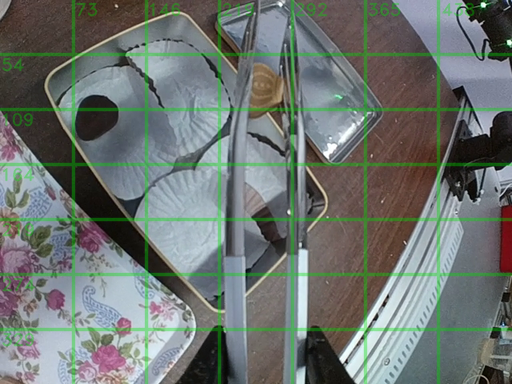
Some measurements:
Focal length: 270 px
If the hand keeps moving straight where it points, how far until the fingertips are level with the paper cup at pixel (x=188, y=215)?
Depth-wise, along the approach, the paper cup at pixel (x=188, y=215) lies in front of the fingers by 4 in.
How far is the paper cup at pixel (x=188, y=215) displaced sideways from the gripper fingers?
Centering the tool tip on the paper cup at pixel (x=188, y=215) calls for a sideways translation of 2 in left.
